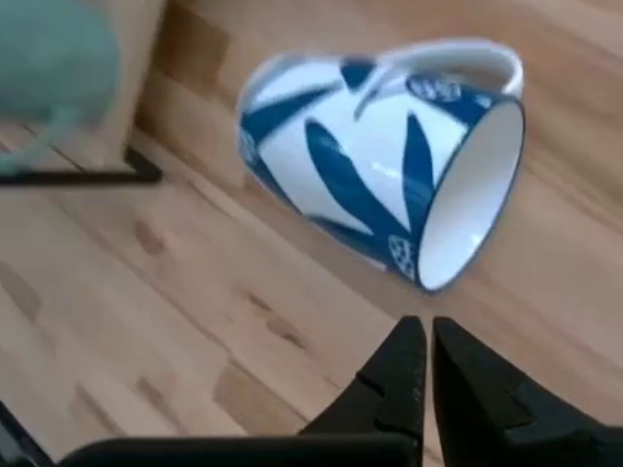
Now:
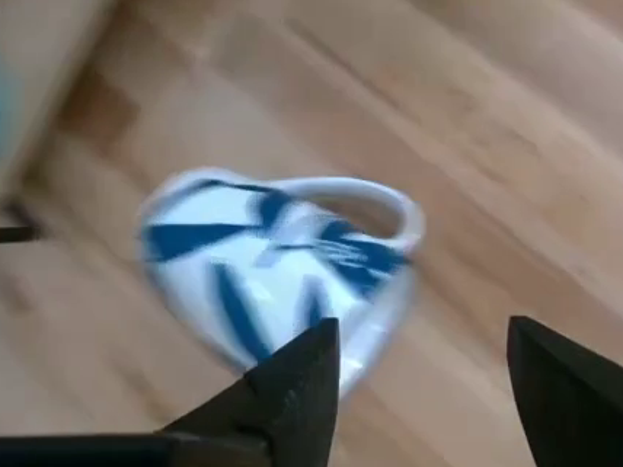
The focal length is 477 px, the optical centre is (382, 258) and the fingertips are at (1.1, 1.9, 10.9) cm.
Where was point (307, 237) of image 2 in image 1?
[401, 83]
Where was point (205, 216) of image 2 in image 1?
[292, 85]
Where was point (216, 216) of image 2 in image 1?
[304, 85]
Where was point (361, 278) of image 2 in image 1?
[460, 110]
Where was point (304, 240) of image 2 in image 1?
[398, 86]
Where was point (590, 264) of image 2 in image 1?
out of view
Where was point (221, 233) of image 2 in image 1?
[310, 98]
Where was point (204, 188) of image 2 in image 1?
[290, 67]
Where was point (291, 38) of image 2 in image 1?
out of view
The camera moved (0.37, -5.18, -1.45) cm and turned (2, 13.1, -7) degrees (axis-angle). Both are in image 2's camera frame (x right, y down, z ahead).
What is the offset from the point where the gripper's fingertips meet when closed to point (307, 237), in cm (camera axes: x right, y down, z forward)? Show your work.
In image 1: (401, 83)
Lens distortion: small
Without the rotation = (401, 83) rotated by (-2, -13.1, 7) degrees = (312, 97)
Parallax in y = 97 − 237 = -140 px
Pixels from centre = 97 − 258 = -161 px
Depth = (focal length × move down − pixels from centre × move ahead) ÷ parallax = (477 × (-5.18) − (-161) × (-1.45)) ÷ (-140) = (-2470.86 − 233.45) ÷ (-140) = -2704.31 ÷ (-140) = 19.3 cm
Right of the camera = (x − centre x) × depth ÷ focal length = (307 − 382) × 19.3 ÷ 477 = -3.0 cm
Down from the camera = (y − centre y) × depth ÷ focal length = (237 − 258) × 19.3 ÷ 477 = -0.8 cm
From the fingertips = (right, down, depth) − fingertips = (-3.0, -0.8, 19.3) − (1.1, 1.9, 10.9) = (-4.1, -2.7, 8.4) cm
Between the fingers? no
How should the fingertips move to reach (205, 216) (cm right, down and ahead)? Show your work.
In image 1: (292, 85)
Lens distortion: small
Without the rotation = (292, 85) rotated by (-2, -13.1, 7) degrees = (197, 76)
Parallax in y = 76 − 216 = -140 px
Pixels from centre = 76 − 258 = -182 px
Depth = (focal length × move down − pixels from centre × move ahead) ÷ parallax = (477 × (-5.18) − (-182) × (-1.45)) ÷ (-140) = (-2470.86 − 263.9) ÷ (-140) = -2734.76 ÷ (-140) = 19.5 cm
Right of the camera = (x − centre x) × depth ÷ focal length = (205 − 382) × 19.5 ÷ 477 = -7.2 cm
Down from the camera = (y − centre y) × depth ÷ focal length = (216 − 258) × 19.5 ÷ 477 = -1.7 cm
From the fingertips = (right, down, depth) − fingertips = (-7.2, -1.7, 19.5) − (1.1, 1.9, 10.9) = (-8.3, -3.6, 8.6) cm
Between the fingers? no
